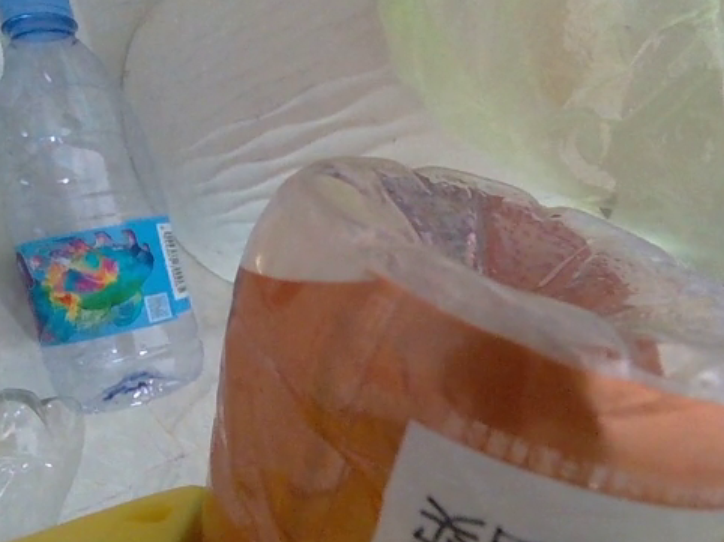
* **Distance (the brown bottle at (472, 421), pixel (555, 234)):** 3.9 cm
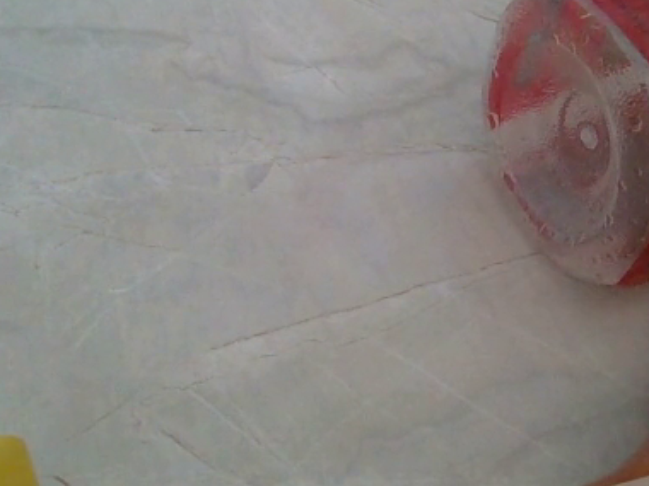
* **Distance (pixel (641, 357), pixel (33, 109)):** 17.9 cm
